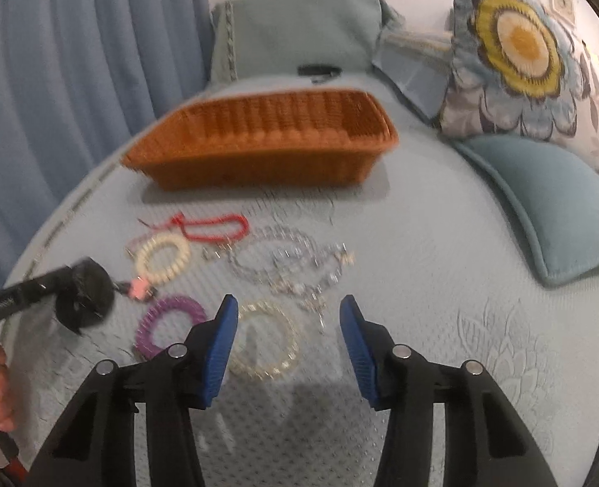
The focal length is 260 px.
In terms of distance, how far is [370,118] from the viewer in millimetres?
255

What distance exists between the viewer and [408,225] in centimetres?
21.6

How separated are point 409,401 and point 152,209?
0.291 m

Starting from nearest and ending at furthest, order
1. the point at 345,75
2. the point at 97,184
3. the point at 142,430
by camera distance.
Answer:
the point at 142,430 < the point at 97,184 < the point at 345,75

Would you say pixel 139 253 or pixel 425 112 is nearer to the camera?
pixel 139 253

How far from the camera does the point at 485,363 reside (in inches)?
5.00

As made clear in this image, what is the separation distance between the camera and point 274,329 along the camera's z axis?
155 millimetres

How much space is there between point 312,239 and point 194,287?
0.329ft

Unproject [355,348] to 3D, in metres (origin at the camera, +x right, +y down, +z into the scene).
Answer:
(0.021, 0.040, 0.090)

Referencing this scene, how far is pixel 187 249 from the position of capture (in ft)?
0.660

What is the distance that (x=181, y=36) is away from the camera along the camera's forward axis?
0.747 m

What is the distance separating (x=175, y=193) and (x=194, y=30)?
1.146 metres

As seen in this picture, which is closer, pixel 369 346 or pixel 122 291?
pixel 369 346

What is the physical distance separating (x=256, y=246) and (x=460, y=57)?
1.318 ft

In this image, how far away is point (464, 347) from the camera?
0.137 metres

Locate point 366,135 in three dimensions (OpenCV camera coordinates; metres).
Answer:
(0.076, -0.120, 0.261)

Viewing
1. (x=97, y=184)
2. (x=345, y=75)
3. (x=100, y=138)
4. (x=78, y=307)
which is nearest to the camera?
(x=78, y=307)

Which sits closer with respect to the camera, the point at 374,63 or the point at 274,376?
the point at 274,376

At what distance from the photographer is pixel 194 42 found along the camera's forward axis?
2.784ft

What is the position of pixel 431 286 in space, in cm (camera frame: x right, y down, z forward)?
(9.9, 3.2, 17.1)

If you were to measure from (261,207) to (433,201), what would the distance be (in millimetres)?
178

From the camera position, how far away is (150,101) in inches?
26.64

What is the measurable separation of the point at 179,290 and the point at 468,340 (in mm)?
216
